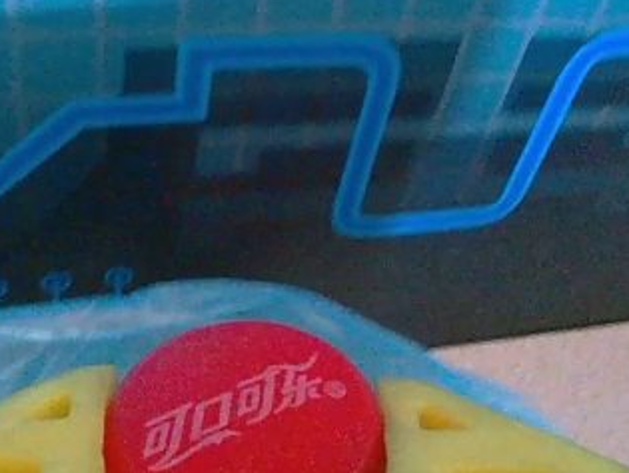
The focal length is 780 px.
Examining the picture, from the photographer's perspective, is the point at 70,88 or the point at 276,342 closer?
the point at 276,342

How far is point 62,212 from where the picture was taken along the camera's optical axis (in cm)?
41.3

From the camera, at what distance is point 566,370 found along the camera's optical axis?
2.120 ft

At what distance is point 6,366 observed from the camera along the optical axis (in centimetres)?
24.4

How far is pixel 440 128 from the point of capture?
17.65 inches

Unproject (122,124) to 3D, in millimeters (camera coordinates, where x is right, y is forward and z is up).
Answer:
(-96, 379, 56)

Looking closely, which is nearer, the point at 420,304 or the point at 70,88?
the point at 70,88

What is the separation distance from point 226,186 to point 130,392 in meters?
0.354

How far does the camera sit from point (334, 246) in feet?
1.648

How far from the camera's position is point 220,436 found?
0.079 meters

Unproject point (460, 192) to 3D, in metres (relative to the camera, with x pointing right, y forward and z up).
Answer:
(0.090, 0.498, 0.028)

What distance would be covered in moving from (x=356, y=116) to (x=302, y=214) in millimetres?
76

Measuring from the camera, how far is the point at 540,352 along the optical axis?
2.141ft

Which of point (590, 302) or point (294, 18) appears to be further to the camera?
point (590, 302)

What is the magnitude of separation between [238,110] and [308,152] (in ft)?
0.182

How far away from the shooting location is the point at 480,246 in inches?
21.58

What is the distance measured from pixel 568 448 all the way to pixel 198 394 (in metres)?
0.036

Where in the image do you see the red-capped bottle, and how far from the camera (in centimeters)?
[240,460], 7.7 centimeters
